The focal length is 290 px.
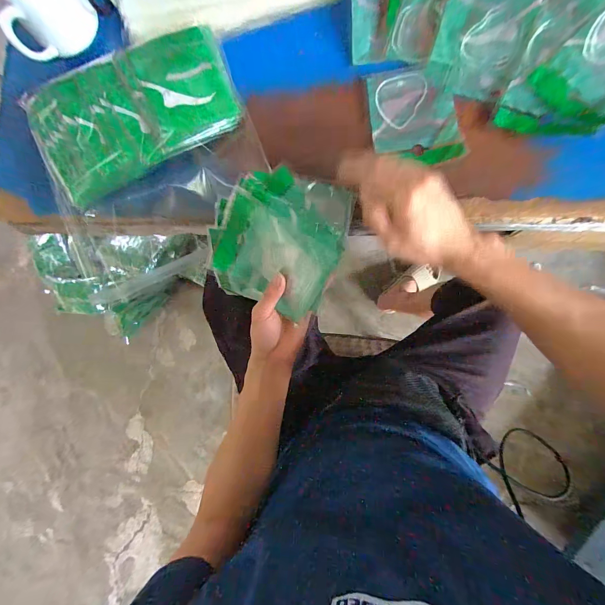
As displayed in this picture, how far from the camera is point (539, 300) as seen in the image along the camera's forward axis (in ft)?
0.885

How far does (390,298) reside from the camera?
1023mm

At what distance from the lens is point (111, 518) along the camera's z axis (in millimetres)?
1121

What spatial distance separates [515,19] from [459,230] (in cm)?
28.0

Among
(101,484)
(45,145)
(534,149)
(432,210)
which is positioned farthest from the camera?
(101,484)

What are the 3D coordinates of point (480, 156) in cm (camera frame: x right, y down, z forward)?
(20.9, -17.2, 33.6)

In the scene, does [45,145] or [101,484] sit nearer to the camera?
[45,145]

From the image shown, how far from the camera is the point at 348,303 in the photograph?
3.595ft

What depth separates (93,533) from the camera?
3.596 ft

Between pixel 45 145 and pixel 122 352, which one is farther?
pixel 122 352

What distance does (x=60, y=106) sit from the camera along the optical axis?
368 mm

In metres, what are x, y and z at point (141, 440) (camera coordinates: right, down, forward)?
(-0.650, 0.556, 1.152)

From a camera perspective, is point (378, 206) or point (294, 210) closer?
point (378, 206)

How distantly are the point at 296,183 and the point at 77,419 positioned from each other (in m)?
1.277

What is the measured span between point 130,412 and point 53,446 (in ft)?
1.000

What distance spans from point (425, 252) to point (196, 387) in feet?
3.614

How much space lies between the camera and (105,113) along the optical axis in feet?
1.205

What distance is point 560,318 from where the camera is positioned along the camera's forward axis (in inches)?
10.34

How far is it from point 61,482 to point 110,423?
336 mm

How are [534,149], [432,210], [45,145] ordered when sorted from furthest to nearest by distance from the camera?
[45,145] → [534,149] → [432,210]

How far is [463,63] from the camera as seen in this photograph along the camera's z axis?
0.351 meters

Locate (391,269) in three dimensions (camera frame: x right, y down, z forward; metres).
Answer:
(0.315, -0.116, 1.007)

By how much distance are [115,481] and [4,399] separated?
51.9cm
